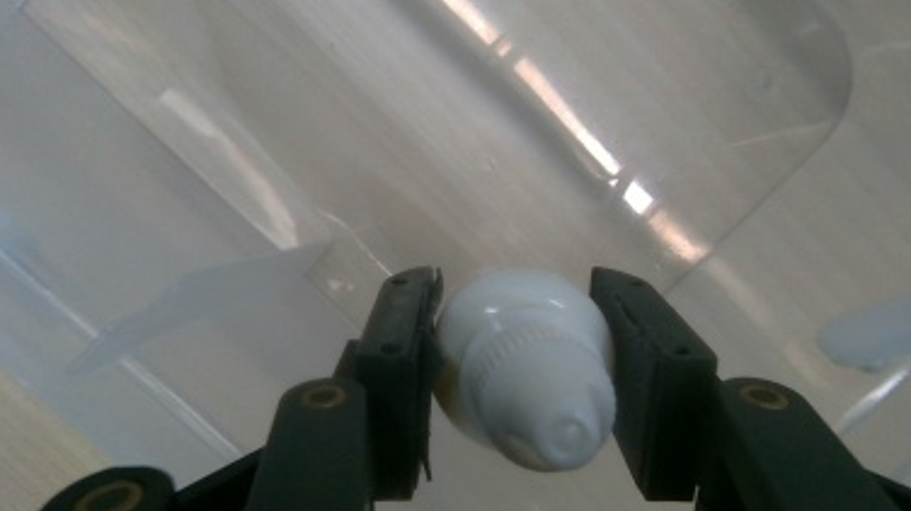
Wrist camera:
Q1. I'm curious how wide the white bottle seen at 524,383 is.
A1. 2.6cm

